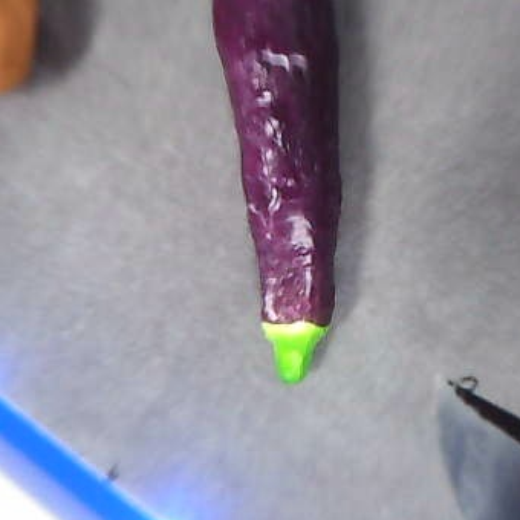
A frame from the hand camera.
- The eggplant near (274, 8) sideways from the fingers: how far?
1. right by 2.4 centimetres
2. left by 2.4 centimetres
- 1
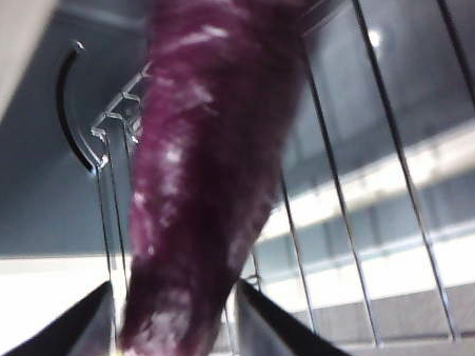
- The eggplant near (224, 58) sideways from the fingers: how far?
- Right by 1.2 centimetres.
